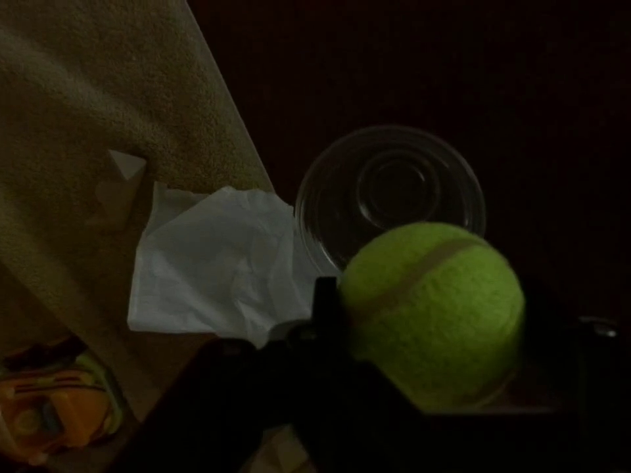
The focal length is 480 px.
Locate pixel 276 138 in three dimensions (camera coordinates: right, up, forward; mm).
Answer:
(-28, 72, 354)

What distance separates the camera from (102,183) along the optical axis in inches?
14.27

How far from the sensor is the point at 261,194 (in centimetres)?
33.5

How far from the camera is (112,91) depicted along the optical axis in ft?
1.185

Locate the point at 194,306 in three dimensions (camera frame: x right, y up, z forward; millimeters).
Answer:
(-84, -49, 341)

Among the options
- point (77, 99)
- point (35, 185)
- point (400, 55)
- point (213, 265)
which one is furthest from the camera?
point (35, 185)

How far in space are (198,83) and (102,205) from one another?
118 mm

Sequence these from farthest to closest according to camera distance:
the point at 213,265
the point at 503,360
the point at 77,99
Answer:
the point at 77,99 > the point at 213,265 > the point at 503,360

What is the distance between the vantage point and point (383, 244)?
15.3cm

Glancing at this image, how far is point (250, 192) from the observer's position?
1.102 feet

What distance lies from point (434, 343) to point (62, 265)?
36.0cm

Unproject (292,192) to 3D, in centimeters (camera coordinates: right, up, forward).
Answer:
(-1.7, 3.2, 36.0)

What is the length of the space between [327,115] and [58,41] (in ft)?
0.663

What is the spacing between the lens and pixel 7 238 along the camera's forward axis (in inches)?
15.73

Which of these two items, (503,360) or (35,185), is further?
(35,185)

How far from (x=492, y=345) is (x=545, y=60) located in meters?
0.241

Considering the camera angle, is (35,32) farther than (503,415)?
Yes

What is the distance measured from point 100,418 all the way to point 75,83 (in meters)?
0.259

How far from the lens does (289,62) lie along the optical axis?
33.8 cm

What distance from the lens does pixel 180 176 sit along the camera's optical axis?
0.364 meters

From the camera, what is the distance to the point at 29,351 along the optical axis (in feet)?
1.394

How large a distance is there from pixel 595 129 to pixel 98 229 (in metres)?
0.366

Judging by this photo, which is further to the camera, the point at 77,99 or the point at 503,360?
the point at 77,99
